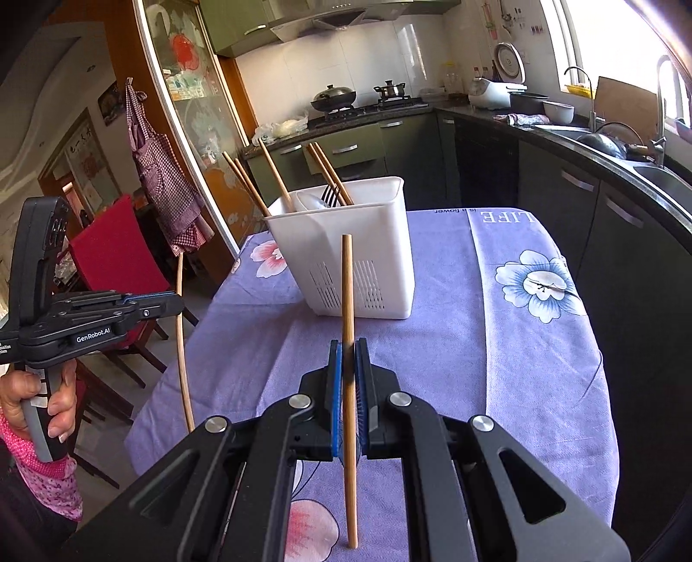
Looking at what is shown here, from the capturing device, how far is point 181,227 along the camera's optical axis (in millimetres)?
1128

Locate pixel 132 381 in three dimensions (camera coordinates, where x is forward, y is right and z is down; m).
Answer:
(1.340, -1.488, 0.676)

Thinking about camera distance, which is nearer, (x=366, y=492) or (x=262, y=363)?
(x=366, y=492)

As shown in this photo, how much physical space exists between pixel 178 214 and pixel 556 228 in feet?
5.137

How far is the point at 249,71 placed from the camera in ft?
4.986

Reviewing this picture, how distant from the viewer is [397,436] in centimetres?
7.0

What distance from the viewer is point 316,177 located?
163.1cm

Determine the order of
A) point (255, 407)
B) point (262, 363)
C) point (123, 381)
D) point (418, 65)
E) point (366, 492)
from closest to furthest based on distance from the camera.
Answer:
point (366, 492) → point (255, 407) → point (262, 363) → point (123, 381) → point (418, 65)

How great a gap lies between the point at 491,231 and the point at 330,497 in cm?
44.3

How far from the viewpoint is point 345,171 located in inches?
63.79

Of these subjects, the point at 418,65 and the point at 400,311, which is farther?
the point at 418,65

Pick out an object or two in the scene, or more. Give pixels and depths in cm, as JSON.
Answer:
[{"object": "apron", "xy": [160, 164], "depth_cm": 94.8}]

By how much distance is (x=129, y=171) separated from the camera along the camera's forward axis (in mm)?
1914

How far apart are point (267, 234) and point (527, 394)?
23.45 inches

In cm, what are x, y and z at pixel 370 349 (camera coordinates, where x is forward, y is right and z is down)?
(29.8, 3.0, 7.3)

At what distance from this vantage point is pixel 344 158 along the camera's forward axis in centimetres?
147.6

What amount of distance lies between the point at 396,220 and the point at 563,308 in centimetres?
24.6

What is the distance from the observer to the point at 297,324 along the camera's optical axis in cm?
36.0
